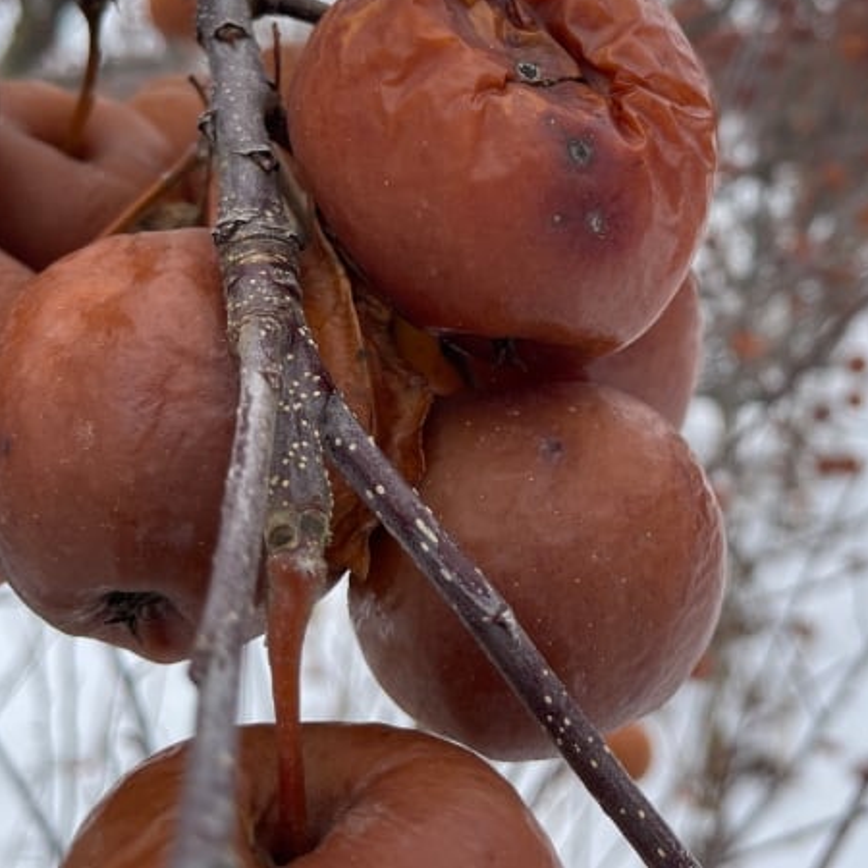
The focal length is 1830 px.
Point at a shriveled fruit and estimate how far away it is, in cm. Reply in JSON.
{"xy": [508, 139], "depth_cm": 20.1}
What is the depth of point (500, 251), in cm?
19.9
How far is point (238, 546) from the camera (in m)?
0.153
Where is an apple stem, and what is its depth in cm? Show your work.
Position in the image: (288, 689)
Endpoints: (269, 527), (288, 859)
Apparent span = √((288 − 269)² + (859 − 527)²) = 333 px
Physical span ≈ 3.1 cm
Depth = focal length × physical span ÷ apparent span = 1830 × 3.1 ÷ 333 = 17.0 cm
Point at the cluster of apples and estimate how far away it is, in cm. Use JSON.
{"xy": [537, 311], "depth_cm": 20.4}
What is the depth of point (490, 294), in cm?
20.1
